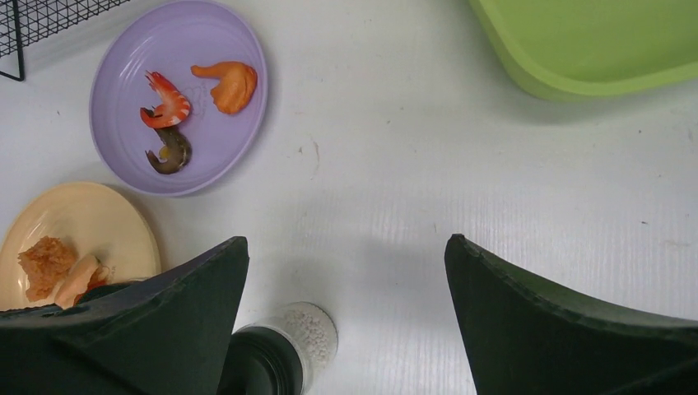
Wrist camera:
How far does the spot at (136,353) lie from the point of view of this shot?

Approximately 7.1 centimeters.

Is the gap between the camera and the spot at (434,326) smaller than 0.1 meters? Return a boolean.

false

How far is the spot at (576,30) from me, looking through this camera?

Somewhere near 28.9 centimeters.

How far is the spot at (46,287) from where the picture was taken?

It's roughly 36.1 centimeters from the lens.

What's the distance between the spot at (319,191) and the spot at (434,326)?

15.2 centimeters

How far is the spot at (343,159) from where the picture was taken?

Roughly 32.4 centimeters from the viewpoint.

